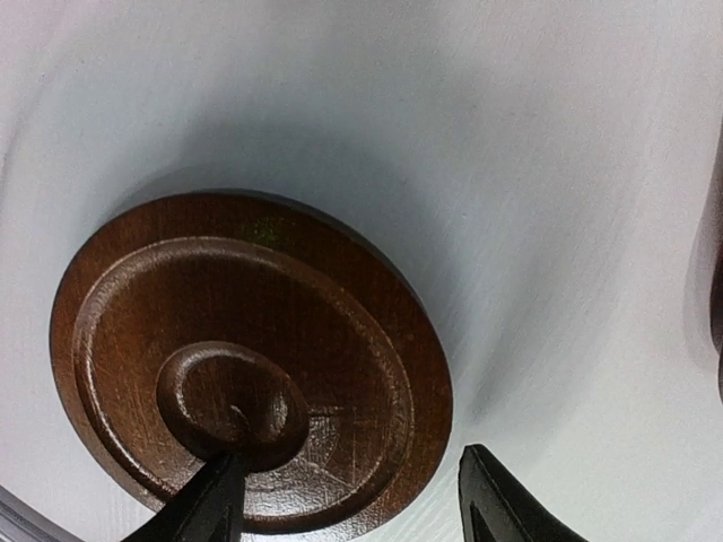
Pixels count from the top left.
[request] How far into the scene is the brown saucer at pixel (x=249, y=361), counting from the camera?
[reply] 3.3 inches
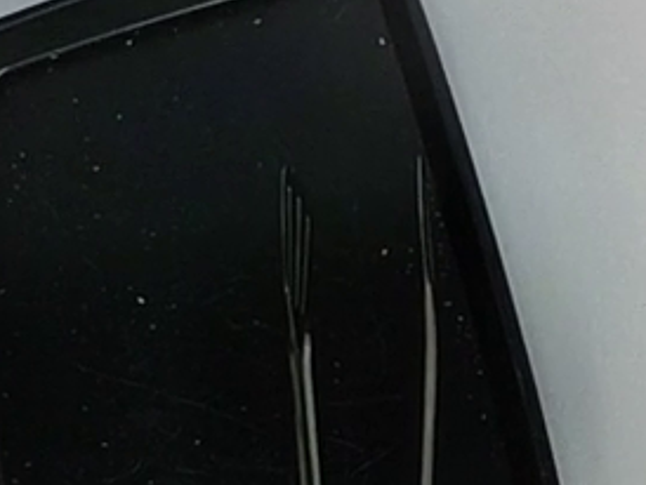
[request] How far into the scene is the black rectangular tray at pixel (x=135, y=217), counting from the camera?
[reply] 14.0 inches
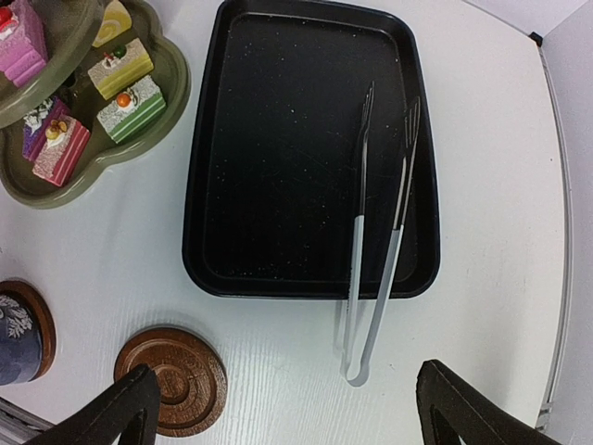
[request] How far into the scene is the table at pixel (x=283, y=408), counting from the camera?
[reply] 10.6 inches
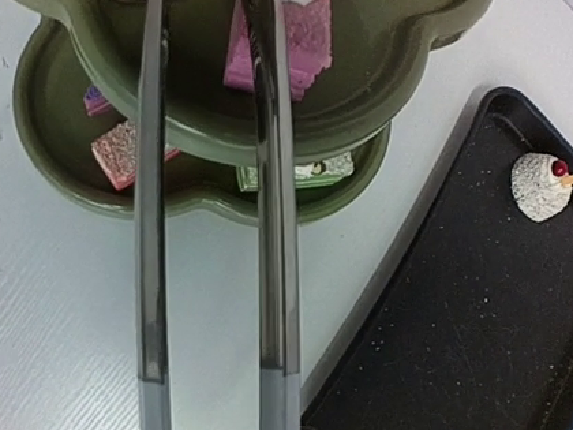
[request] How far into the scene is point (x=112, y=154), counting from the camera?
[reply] 9.5 inches
